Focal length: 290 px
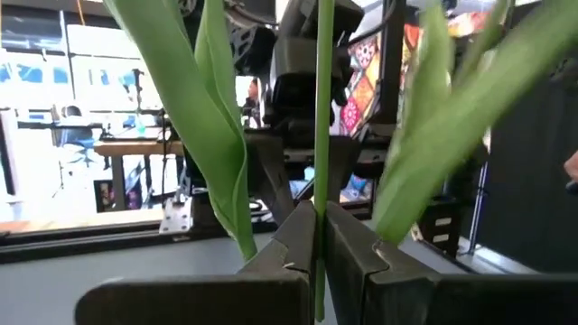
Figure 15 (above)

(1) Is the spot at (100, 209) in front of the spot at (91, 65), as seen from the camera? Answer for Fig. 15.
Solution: yes
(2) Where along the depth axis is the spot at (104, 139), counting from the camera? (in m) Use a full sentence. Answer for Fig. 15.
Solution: By my estimate, the spot at (104, 139) is 1.66 metres from the camera.
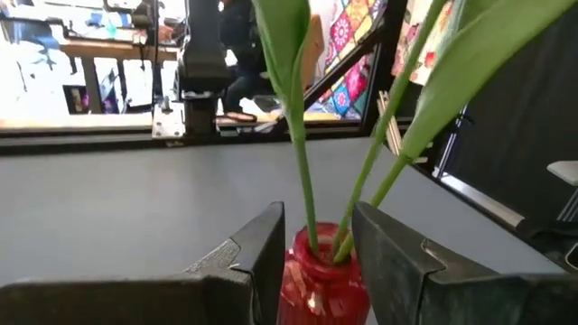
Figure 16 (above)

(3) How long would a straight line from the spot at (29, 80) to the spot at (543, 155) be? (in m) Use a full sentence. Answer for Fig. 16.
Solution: The distance of the spot at (29, 80) from the spot at (543, 155) is about 4.63 metres.
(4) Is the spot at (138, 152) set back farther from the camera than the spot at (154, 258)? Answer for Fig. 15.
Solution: yes
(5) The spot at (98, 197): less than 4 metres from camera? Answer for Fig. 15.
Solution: yes
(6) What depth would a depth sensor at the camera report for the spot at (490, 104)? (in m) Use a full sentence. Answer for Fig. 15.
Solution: Seen from the camera, the spot at (490, 104) lies at a depth of 0.07 metres.
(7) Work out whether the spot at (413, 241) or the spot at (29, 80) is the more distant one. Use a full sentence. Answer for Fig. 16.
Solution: Of the spot at (413, 241) and the spot at (29, 80), the one sitting further away is the spot at (29, 80).
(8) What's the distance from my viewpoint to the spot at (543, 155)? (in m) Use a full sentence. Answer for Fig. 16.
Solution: The picture puts the spot at (543, 155) at a depth of 1.83 metres.
